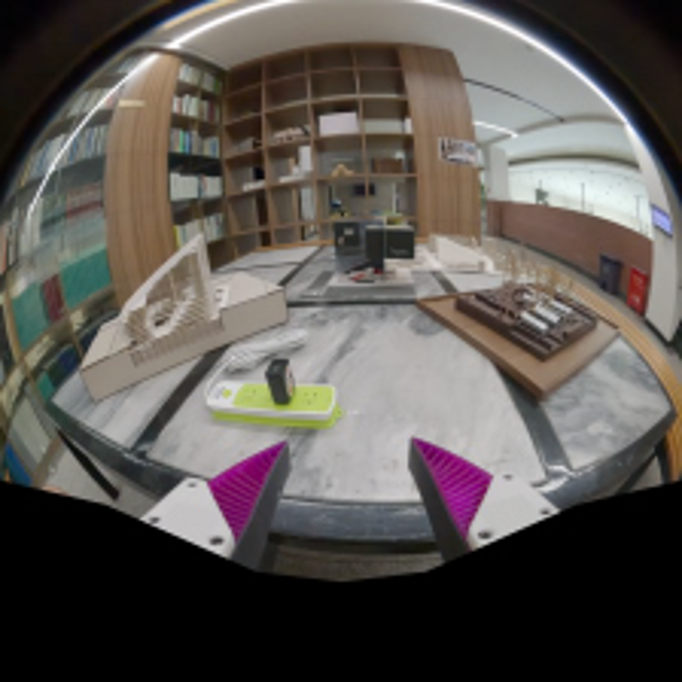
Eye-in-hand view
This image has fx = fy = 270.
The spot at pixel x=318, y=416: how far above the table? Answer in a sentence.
Its height is 0.02 m.

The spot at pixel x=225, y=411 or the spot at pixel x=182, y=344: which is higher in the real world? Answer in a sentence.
The spot at pixel x=182, y=344 is higher.

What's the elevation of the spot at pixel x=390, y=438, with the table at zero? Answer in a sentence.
Its height is 0.00 m.

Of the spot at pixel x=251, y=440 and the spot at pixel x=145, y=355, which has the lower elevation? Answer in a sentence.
The spot at pixel x=251, y=440 is lower.

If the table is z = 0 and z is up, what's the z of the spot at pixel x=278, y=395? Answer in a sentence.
It's 0.05 m up.

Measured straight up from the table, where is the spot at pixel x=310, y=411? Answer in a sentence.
It's 0.03 m up.

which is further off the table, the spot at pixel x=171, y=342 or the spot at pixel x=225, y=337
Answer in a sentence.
It's the spot at pixel x=171, y=342.

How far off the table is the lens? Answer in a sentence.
The camera is at 0.27 m.

